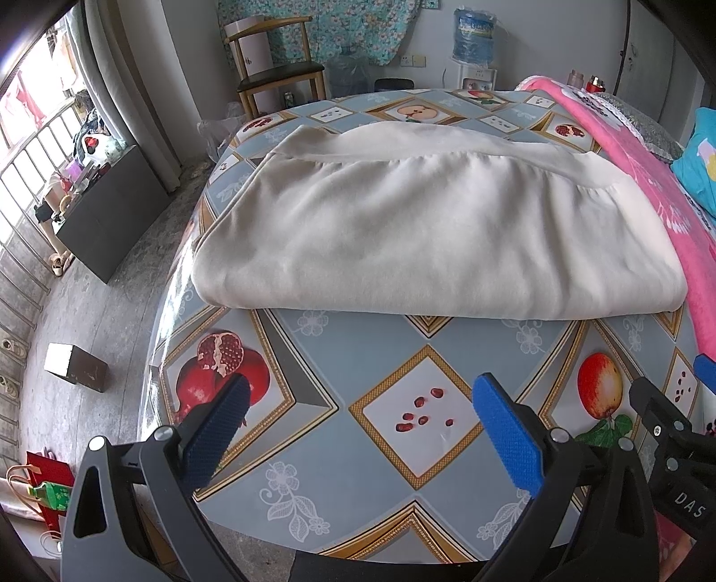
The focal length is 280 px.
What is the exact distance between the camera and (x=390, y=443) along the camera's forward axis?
0.148 metres

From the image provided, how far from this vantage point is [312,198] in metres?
0.221

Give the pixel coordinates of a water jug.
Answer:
[474,33]

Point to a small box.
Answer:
[75, 366]

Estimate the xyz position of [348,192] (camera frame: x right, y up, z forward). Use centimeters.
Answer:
(-0.8, 9.2, 22.2)

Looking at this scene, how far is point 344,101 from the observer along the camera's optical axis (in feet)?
1.385

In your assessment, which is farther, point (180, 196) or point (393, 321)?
point (180, 196)

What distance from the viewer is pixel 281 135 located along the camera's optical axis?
36.4 centimetres

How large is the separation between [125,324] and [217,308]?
0.990m

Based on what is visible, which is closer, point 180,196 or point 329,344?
point 329,344

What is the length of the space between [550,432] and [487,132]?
42.8cm

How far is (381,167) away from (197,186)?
1367 millimetres

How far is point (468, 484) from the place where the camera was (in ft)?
0.420

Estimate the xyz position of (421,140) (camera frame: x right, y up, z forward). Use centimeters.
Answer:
(6.8, 17.3, 25.5)

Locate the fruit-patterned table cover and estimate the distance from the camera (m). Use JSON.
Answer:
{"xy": [358, 353], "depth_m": 0.180}

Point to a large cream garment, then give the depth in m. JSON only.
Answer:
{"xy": [429, 228], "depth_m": 0.195}

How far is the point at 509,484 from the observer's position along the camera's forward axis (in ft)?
0.403

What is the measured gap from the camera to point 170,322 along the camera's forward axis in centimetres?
20.9

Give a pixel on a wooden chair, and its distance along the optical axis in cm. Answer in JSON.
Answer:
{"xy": [278, 75], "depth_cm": 90.3}

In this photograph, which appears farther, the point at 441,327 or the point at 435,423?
the point at 441,327

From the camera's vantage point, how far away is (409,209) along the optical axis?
0.206m

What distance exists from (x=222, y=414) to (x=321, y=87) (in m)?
1.361
